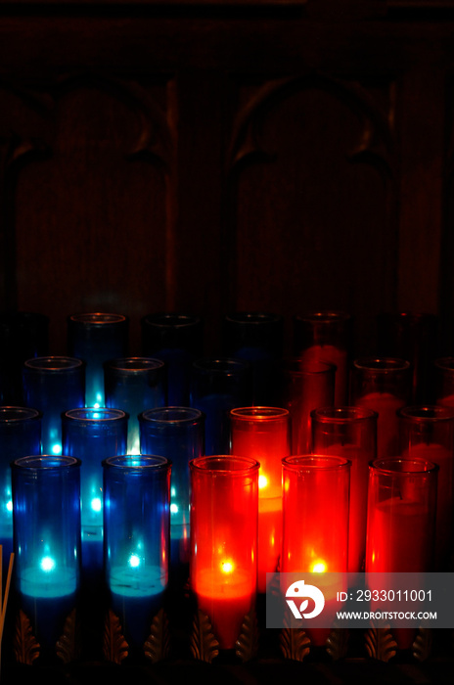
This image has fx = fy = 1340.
Query: Estimate the physical length of the blue glass candle holder at [136, 541] from the picture. Report lengths in m. A rough figure will do.
Result: About 0.2 m
Query: Estimate the physical length of the red glass candle holder at [223, 541] from the picture. Report lengths in m. A rough figure will do.
Result: About 0.2 m
Query: Could you work out the distance between the candle rim at [403, 472] and the blue glass candle holder at [136, 541] (m)? A rough figure will do.
Result: About 0.3 m
Query: Could a parallel gripper set to 0.013 m close around the decorative metal leaf at [203, 639]? Reply YES or NO.
Result: NO
Query: Please report the distance between the lens and the red glass candle holder at [223, 541]. Report lengths in m. A rough figure will do.
Result: About 1.3 m
Query: Determine whether the red glass candle holder at [223, 541] is narrower than 0.1 m. Reply YES or NO.
Result: YES
